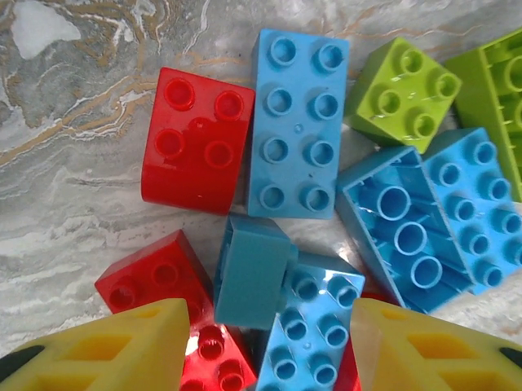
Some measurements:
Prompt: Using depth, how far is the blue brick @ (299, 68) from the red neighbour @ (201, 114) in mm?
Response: approx. 37 millimeters

